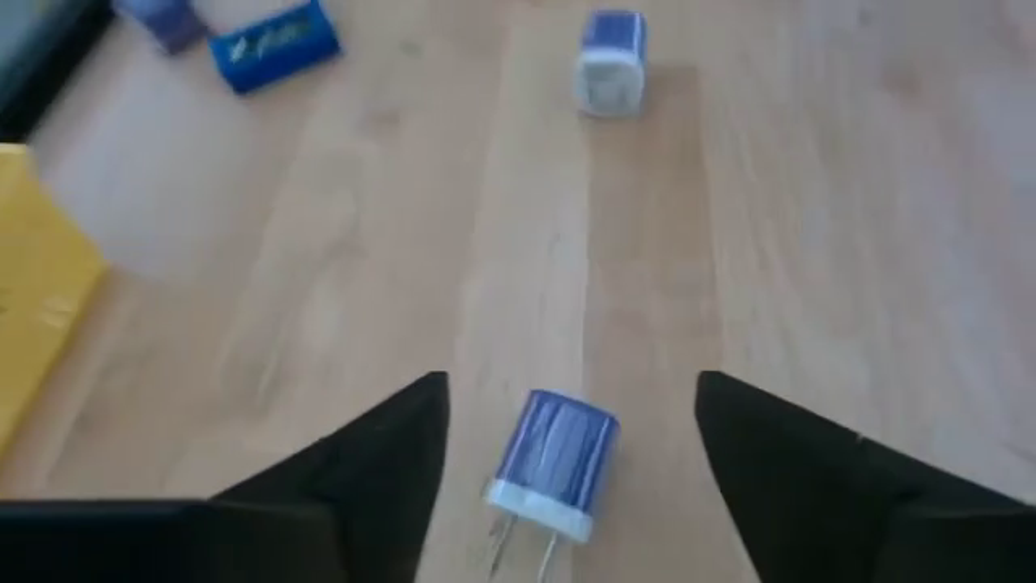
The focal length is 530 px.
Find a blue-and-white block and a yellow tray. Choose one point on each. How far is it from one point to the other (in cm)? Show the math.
Blue-and-white block: pixel (612, 54), depth ≈ 21.0 cm
Yellow tray: pixel (52, 261), depth ≈ 19.6 cm
Gap across the image ≈ 22.9 cm
Depth gap = 21.0 - 19.6 = 1.4 cm
Total distance = √(gap across the image² + depth gap²) = √(22.9² + 1.4²) = 22.9 cm
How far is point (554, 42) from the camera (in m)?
0.255
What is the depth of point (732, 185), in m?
0.203
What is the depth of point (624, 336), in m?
0.180
